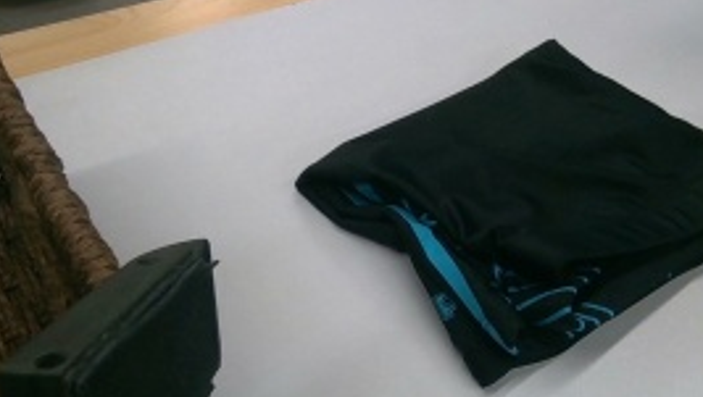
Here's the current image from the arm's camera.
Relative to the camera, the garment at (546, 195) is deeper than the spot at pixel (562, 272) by 53 millimeters.
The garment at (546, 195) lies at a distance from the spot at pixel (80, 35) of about 356 millimeters.
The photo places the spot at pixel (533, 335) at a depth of 223 millimeters.
